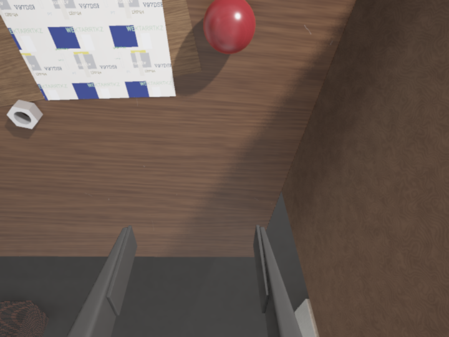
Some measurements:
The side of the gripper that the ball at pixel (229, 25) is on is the right.
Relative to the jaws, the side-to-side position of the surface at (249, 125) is 70 millimetres to the right.
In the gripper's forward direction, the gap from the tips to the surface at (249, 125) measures 355 millimetres.
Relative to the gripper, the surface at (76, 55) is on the left.
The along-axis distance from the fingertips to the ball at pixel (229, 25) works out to 268 millimetres.
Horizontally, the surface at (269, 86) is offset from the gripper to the right.
